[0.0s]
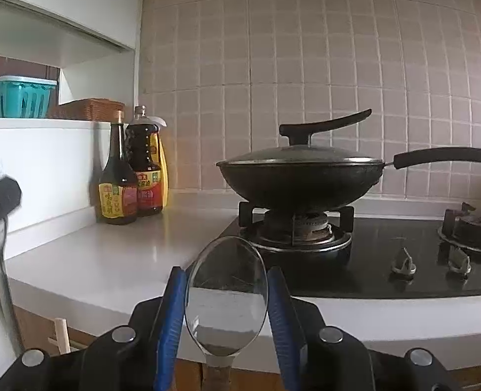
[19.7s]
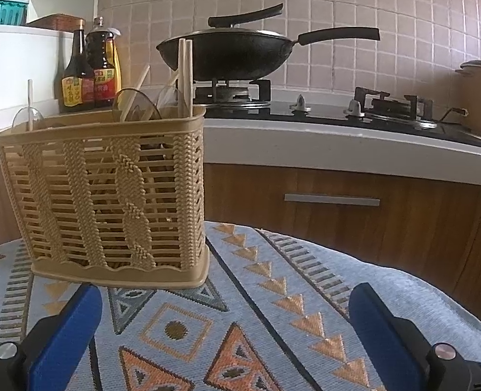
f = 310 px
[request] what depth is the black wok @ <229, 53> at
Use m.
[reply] 0.559 meters or so.
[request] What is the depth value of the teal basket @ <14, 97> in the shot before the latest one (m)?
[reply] Depth: 0.522 meters.
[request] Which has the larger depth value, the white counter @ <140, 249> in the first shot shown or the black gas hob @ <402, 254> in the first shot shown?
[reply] The white counter, it's more distant.
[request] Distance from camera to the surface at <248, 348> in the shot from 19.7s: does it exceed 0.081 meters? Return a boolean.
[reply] true
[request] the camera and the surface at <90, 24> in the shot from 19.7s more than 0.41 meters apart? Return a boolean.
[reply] true
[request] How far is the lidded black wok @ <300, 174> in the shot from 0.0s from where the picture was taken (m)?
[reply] Close to 0.449 meters.
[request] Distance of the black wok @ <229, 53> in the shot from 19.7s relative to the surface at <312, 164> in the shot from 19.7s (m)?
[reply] I'd say 0.306 meters.
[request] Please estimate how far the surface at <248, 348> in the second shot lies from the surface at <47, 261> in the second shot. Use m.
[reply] It comes to 0.208 meters.
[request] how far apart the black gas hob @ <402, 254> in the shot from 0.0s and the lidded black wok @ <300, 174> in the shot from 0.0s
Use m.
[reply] Looks like 0.194 meters.
